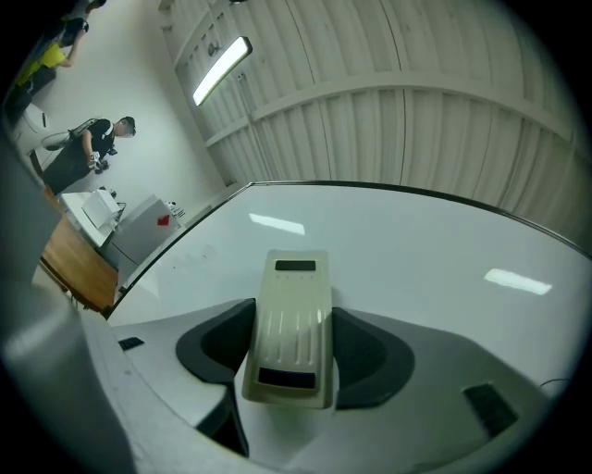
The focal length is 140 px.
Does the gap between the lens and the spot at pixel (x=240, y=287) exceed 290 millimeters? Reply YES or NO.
NO
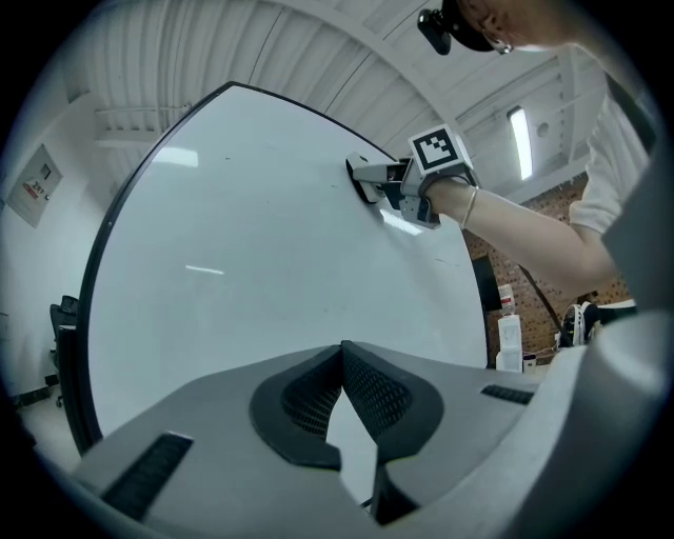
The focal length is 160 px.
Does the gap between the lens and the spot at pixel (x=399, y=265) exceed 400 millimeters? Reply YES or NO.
NO
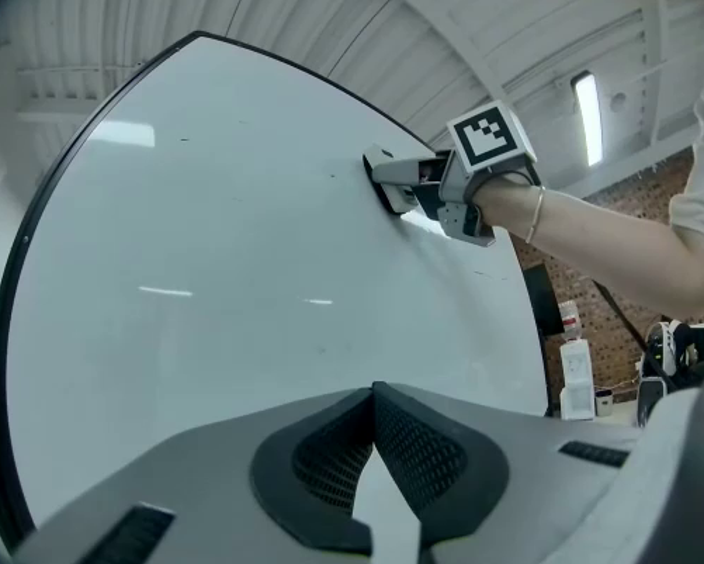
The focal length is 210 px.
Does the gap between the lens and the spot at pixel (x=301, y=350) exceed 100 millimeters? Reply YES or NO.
YES
